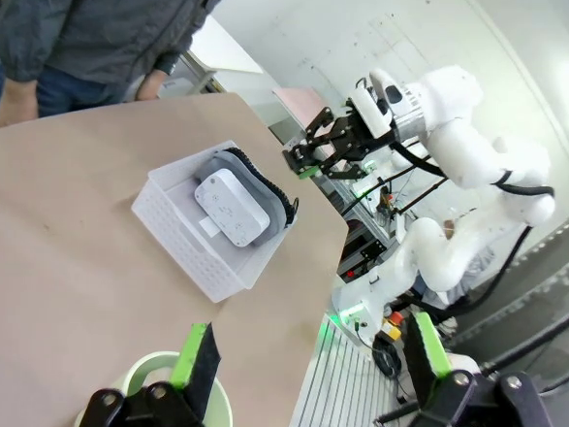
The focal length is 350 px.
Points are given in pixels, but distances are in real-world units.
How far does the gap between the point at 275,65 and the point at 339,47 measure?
65.0 cm

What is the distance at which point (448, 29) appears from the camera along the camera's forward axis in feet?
8.474

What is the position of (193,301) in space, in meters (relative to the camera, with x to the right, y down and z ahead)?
(-0.130, 0.125, 0.480)

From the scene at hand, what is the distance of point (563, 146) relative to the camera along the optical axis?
2565 mm

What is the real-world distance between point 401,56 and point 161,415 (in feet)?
10.911

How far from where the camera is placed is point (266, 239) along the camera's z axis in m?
0.653

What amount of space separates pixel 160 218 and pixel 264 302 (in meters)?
0.237

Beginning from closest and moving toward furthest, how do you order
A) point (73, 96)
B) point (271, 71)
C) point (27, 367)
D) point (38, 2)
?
point (27, 367)
point (38, 2)
point (73, 96)
point (271, 71)

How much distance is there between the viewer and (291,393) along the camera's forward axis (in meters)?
0.508

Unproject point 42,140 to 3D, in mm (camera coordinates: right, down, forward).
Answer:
(-349, -107, 415)

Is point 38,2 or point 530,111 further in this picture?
point 530,111

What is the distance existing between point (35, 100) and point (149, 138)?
23.3 centimetres

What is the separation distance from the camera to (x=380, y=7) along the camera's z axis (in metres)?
2.731

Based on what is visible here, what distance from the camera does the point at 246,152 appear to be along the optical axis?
0.888 meters

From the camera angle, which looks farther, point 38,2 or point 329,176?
point 329,176

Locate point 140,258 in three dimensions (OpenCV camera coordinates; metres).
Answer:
(-0.198, 0.061, 0.451)

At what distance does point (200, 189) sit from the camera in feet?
1.996

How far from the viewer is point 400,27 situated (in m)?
2.747

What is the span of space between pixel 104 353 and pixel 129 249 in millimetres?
156

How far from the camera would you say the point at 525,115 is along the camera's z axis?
2.605 metres

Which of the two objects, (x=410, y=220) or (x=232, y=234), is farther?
(x=410, y=220)

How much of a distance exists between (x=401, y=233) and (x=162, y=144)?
1.805 meters

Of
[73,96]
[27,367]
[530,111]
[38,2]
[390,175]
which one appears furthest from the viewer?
[530,111]
